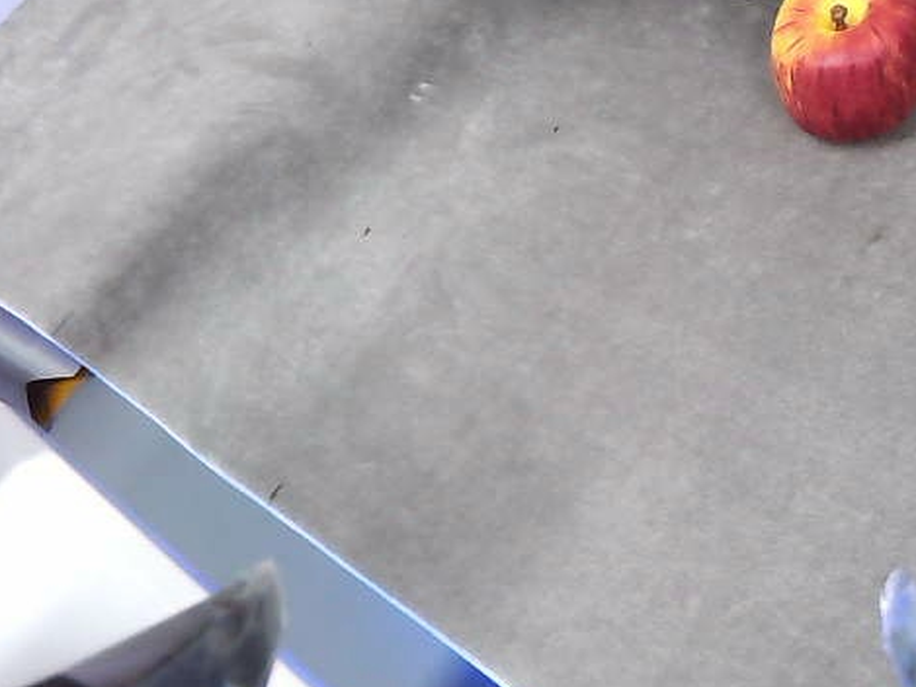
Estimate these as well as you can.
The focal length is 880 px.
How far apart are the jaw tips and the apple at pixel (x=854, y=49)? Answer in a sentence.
Distance is 31.8 centimeters.
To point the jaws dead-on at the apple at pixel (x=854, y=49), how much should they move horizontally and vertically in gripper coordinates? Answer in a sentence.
The gripper should go 11.1 centimeters right and 8.6 centimeters up.
